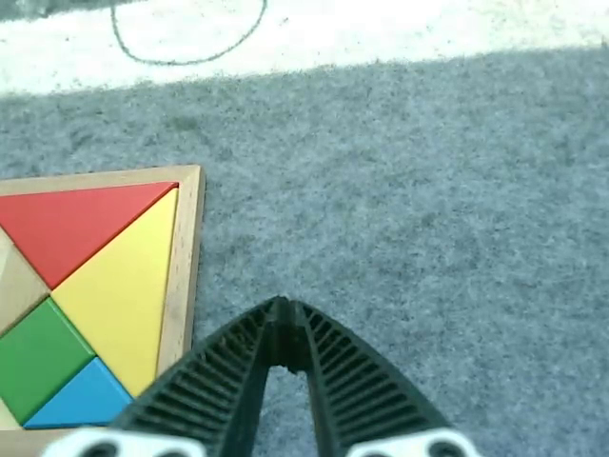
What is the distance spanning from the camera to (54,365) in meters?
0.163

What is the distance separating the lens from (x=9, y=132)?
0.231 m

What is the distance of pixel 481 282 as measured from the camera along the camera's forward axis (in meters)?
0.170

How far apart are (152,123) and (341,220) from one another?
0.378ft

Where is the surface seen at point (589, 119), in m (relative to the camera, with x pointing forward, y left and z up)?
(0.199, -0.127, 0.051)

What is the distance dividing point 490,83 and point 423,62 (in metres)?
0.035

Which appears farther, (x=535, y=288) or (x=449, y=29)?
(x=449, y=29)

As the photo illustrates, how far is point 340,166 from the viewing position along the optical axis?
0.200m

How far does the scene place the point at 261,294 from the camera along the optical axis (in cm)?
17.5

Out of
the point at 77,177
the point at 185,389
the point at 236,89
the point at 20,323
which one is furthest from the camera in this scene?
the point at 236,89

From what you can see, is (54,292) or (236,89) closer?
(54,292)

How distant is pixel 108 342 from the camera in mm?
166

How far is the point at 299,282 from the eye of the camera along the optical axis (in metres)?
0.176

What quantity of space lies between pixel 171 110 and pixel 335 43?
9.6 centimetres

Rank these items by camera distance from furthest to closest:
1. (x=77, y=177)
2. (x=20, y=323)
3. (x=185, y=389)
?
1. (x=77, y=177)
2. (x=20, y=323)
3. (x=185, y=389)

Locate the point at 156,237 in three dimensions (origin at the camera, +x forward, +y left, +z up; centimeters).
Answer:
(18.4, 6.8, -0.4)

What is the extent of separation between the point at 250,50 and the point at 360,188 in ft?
0.362

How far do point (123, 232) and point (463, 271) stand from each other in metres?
0.144

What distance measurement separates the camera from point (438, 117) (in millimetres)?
208

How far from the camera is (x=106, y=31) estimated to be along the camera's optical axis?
0.261 meters

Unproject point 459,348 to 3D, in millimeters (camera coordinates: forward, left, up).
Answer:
(160, -53, -45)

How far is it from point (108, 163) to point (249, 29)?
0.366 feet
